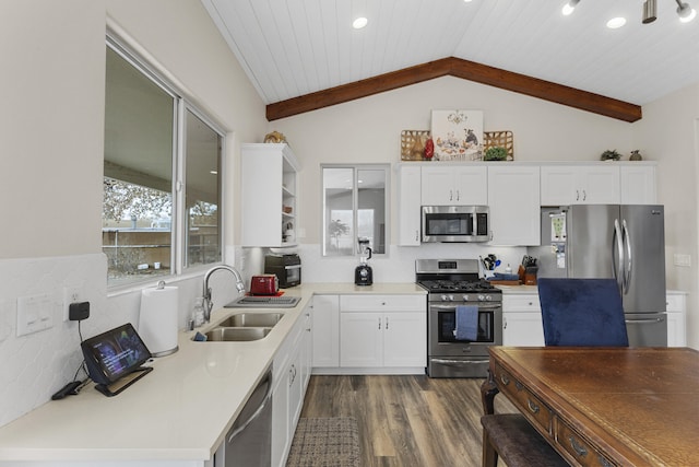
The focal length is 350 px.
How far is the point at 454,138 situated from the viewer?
4062mm

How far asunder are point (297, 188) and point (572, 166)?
3.06 meters

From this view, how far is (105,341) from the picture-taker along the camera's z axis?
4.10 ft

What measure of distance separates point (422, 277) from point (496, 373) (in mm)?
2337

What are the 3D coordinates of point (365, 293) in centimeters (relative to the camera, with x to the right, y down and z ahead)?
(16, 60, 349)

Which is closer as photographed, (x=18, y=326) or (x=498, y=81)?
(x=18, y=326)

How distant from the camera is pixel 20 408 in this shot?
0.99 m

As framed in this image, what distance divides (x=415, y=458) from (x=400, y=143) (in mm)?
3153

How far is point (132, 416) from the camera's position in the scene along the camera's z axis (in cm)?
101

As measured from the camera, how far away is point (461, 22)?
10.4 feet

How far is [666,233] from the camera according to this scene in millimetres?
3658

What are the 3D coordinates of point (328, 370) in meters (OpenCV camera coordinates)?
(-0.22, 1.39, 3.56)

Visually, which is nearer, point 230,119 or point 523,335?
point 230,119

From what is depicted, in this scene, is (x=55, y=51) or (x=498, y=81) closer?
(x=55, y=51)

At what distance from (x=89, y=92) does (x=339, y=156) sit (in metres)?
3.01

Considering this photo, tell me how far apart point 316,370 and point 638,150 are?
439 centimetres

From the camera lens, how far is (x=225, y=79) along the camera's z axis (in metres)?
2.68

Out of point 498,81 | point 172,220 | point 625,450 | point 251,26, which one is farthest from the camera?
point 498,81

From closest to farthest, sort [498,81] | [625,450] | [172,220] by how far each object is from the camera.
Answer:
[625,450] < [172,220] < [498,81]

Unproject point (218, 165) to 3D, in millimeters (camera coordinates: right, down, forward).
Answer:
(-1076, -558, 2883)

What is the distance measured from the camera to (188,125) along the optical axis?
7.58 ft

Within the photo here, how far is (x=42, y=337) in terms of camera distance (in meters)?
1.06

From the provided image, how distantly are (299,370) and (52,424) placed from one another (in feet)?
5.63
